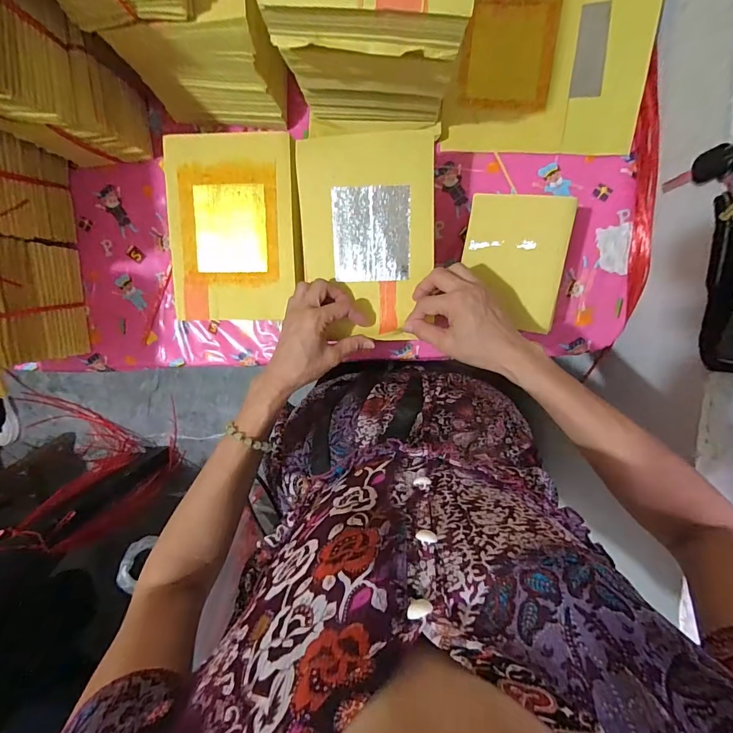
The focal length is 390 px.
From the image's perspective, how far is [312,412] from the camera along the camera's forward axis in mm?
503

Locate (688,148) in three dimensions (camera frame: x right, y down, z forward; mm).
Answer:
(376, -253, 458)

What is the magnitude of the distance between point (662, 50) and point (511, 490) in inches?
23.33

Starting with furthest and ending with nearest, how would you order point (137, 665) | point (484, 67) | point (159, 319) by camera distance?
1. point (159, 319)
2. point (484, 67)
3. point (137, 665)

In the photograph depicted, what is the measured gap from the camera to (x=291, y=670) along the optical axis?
6.98 inches

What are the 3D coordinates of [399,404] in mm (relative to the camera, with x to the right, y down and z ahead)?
(37, 43, 443)

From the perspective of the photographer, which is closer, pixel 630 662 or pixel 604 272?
pixel 630 662

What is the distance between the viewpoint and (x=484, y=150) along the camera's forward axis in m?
0.54

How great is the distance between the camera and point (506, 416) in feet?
1.51

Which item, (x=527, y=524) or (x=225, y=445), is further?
(x=225, y=445)

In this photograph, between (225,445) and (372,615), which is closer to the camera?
(372,615)

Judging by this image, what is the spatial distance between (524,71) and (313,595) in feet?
2.10

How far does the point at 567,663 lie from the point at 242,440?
0.32 metres

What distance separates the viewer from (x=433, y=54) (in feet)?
1.10

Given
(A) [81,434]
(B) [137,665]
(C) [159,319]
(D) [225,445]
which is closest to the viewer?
(B) [137,665]

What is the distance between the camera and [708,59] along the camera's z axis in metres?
0.43

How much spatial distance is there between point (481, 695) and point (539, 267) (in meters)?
0.43

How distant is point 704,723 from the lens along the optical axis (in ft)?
0.48

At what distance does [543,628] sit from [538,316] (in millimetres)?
366

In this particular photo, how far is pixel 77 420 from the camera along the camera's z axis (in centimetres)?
146.2

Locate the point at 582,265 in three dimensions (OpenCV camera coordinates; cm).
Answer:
(30.3, -14.1, 55.1)

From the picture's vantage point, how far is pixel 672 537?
335 mm

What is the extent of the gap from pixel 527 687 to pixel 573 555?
0.07 m
